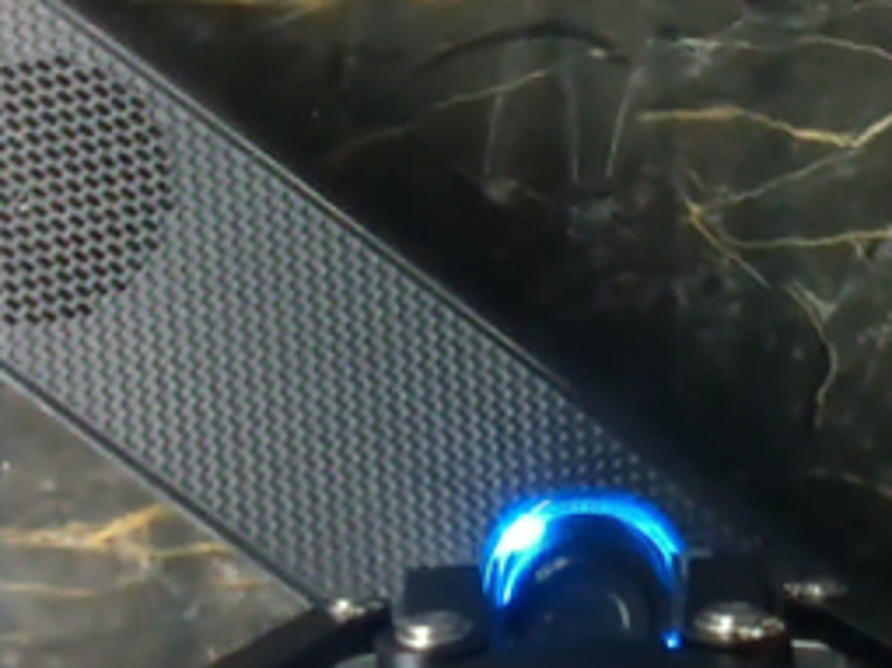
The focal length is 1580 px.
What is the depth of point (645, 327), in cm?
31.7
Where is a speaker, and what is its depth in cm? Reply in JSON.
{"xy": [15, 176], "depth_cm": 25.5}
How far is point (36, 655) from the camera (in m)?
0.321
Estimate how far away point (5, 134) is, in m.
0.254
